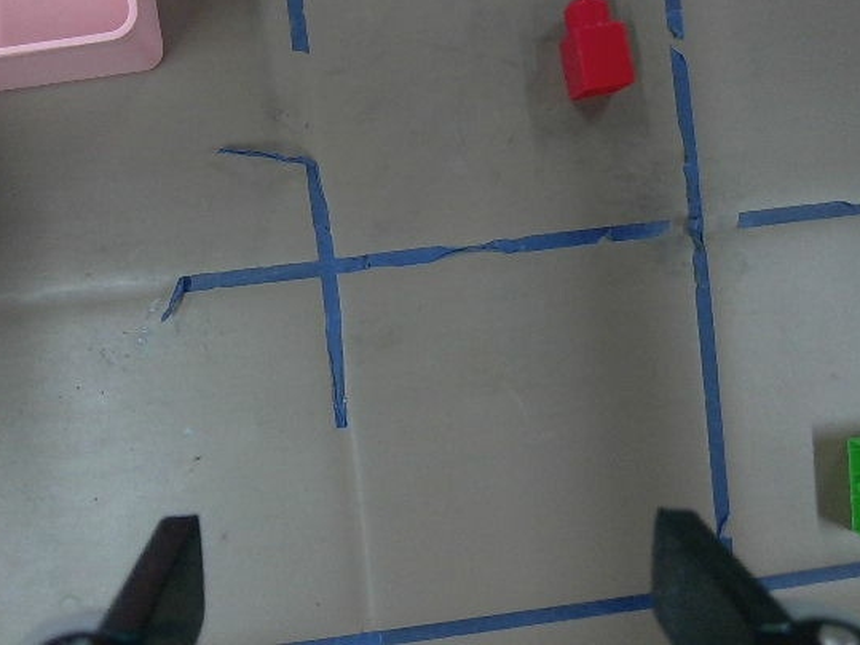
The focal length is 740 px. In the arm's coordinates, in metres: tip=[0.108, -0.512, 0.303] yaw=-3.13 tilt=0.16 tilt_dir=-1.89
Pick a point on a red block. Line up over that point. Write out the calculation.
Red block: at (597, 47)
Spot straight below the gripper: (365, 371)
Gap right in the picture ≈ 0.140 m
Gap up in the picture ≈ 0.191 m
Picture right, in the arm's axes = (cos(yaw), sin(yaw)) = (cos(-3.13), sin(-3.13)) = (-1.000, -0.012)
Picture up, in the arm's axes = (-sin(yaw), cos(yaw)) = (0.012, -1.000)
Move = gap right * picture right + gap up * picture up = 0.140 * (-1.000, -0.012) + 0.191 * (0.012, -1.000) = (-0.138, -0.193) m
New position = tip + move = (0.108, -0.512) + (-0.138, -0.193) = (-0.030, -0.705) m
Length of the move = sqrt((-0.138)^2 + (-0.193)^2) = 0.237 m
Lined up already (within 0.02 m)? 0.237 >= 0.02, so no
